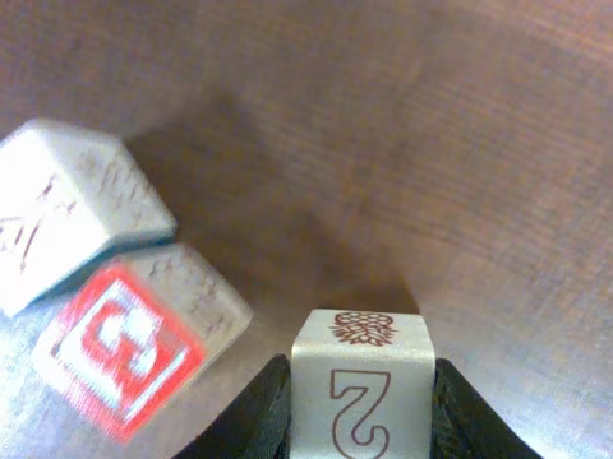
[request] Pushing the pale wooden block near (58, 202) leftward: does that bring it nearer the image centre?
[reply] no
[request] Is the pale wooden block near (58, 202) neither right of the centre nor in the exact middle of the photo?
[reply] yes
[request] Scanning the photo bottom row first and moving up, which gets encountered later, the pale wooden block near (58, 202) or the red-marked cube near (156, 314)?
[reply] the pale wooden block
